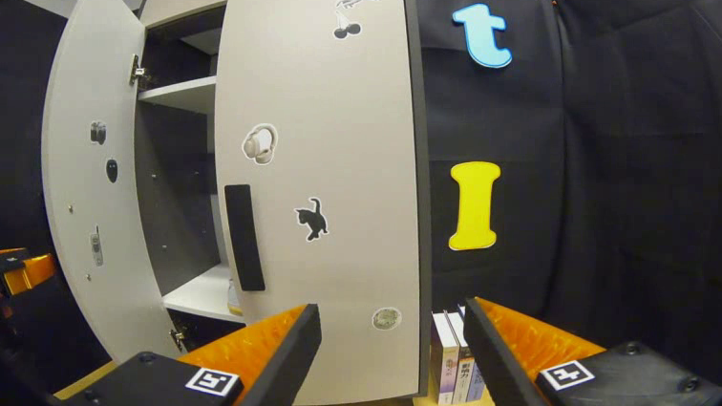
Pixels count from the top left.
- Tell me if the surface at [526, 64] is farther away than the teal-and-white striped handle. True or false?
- This image doesn't seem to have a teal-and-white striped handle in it.
- What is the true 3D distance from the surface at [558, 273] to the surface at [634, 191]? Use a full sentence.
- The distance of the surface at [558, 273] from the surface at [634, 191] is about 48.0 cm.
- Is the surface at [160, 330] out past 30 cm from the camera? True or false?
- true
- how far away is the black handle from the camera in this shot
Use a full sentence.
- Along the camera's viewing axis, the black handle is 37.7 cm out.
